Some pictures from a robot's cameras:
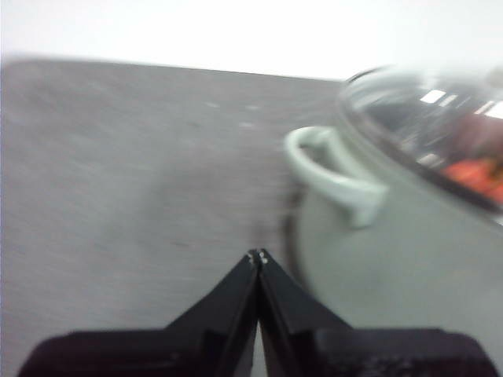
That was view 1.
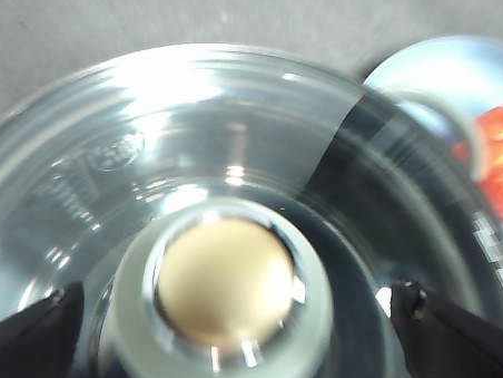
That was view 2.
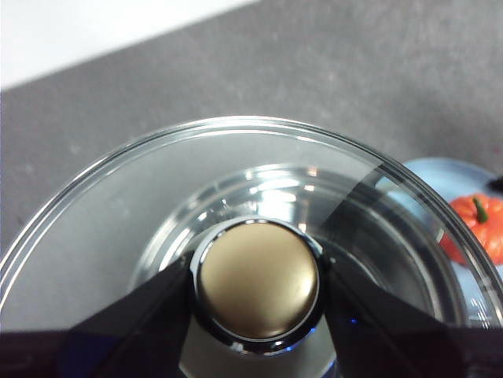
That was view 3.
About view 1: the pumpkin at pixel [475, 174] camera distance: 10.0 inches
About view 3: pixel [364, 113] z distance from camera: 22.1 inches
